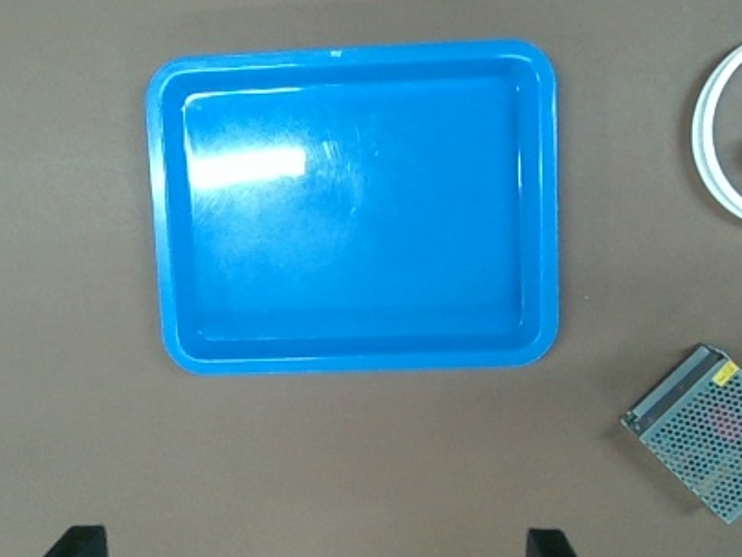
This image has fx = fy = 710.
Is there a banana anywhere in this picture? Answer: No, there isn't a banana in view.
depth from camera for the blue tray @ 356,347
Answer in meters. Round it. Answer: 0.62 m
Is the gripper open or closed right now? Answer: It's open
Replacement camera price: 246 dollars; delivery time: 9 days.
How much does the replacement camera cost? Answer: The replacement camera costs 246 dollars.
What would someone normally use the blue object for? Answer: Holding or carrying items
